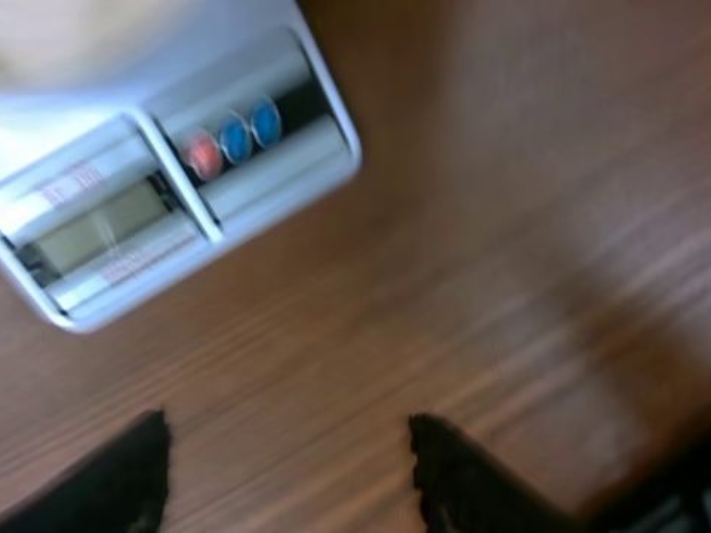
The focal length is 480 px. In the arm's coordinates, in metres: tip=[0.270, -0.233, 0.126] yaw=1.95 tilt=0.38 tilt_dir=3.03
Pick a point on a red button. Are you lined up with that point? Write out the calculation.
Red button: pixel (203, 154)
Going straight down, the gripper lands at: (245, 303)
Error right in the image ≈ -0.018 m
Error up in the image ≈ 0.068 m
Image right, in the arm's axes = (cos(yaw), sin(yaw)) = (cos(1.95), sin(1.95)) = (-0.370, 0.929)
Image up, in the arm's axes = (-sin(yaw), cos(yaw)) = (-0.929, -0.370)
Move = error right * image right + error up * image up = -0.018 * (-0.370, 0.929) + 0.068 * (-0.929, -0.370) = (-0.057, -0.042) m
Target = tip + move = (0.270, -0.233) + (-0.057, -0.042) = (0.213, -0.275) m
Length of the move = sqrt((-0.057)^2 + (-0.042)^2) = 0.071 m
Lined up (within 0.02 m)? 0.071 >= 0.02, so no
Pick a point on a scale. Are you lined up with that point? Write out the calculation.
Scale: pixel (111, 179)
Going straight down, the gripper lands at: (245, 303)
Error right in the image ≈ -0.054 m
Error up in the image ≈ 0.056 m
Image right, in the arm's axes = (cos(yaw), sin(yaw)) = (cos(1.95), sin(1.95)) = (-0.370, 0.929)
Image up, in the arm's axes = (-sin(yaw), cos(yaw)) = (-0.929, -0.370)
Move = error right * image right + error up * image up = -0.054 * (-0.370, 0.929) + 0.056 * (-0.929, -0.370) = (-0.032, -0.071) m
Target = tip + move = (0.270, -0.233) + (-0.032, -0.071) = (0.238, -0.304) m
Length of the move = sqrt((-0.032)^2 + (-0.071)^2) = 0.078 m
Lined up (within 0.02 m)? 0.078 >= 0.02, so no
